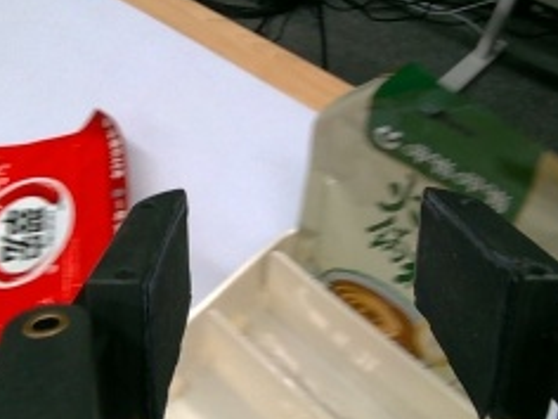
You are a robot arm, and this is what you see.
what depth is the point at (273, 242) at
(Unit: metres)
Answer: About 0.287 metres
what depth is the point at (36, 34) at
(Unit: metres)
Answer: About 0.461 metres
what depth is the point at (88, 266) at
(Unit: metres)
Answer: About 0.299 metres
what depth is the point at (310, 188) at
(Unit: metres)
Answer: About 0.266 metres
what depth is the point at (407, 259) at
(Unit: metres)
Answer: About 0.242 metres
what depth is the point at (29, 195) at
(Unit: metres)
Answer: About 0.345 metres
